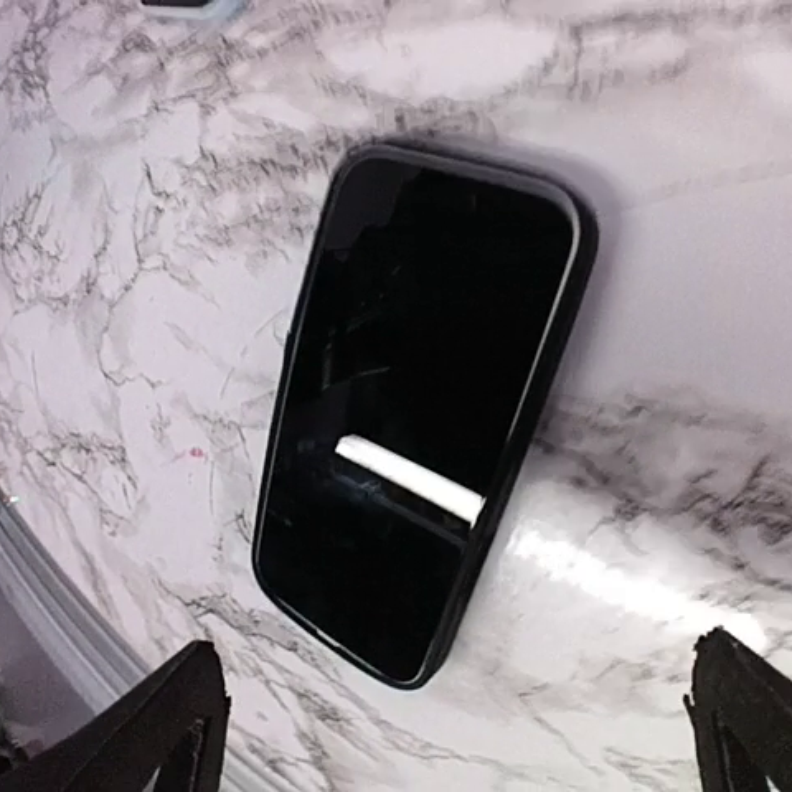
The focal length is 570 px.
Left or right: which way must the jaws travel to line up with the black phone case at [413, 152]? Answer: Left
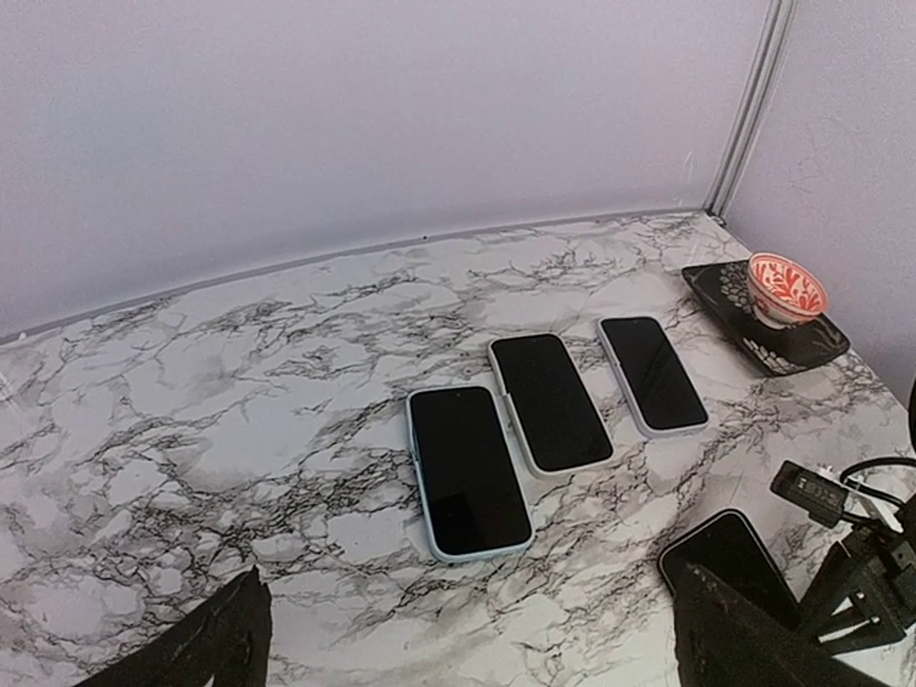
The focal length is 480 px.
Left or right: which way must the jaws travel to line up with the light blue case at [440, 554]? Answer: Left
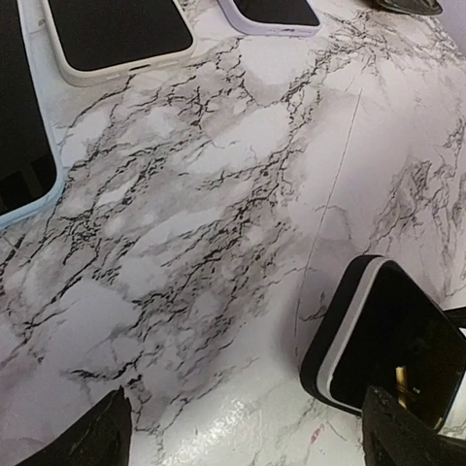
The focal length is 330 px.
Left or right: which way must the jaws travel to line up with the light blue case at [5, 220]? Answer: Left
